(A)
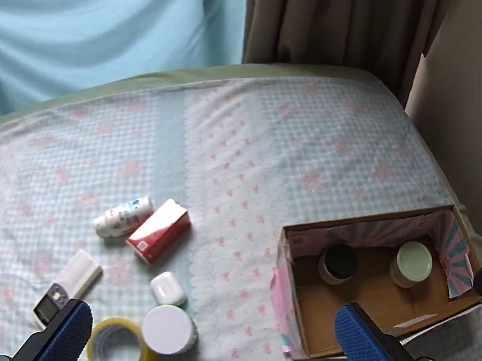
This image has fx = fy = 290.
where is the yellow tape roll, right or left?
left
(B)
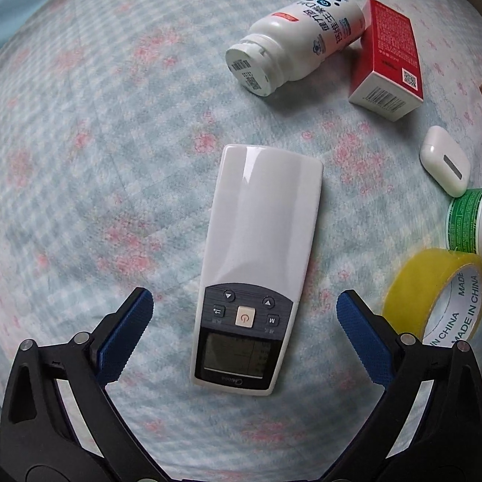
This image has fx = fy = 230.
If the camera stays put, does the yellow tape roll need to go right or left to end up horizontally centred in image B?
left
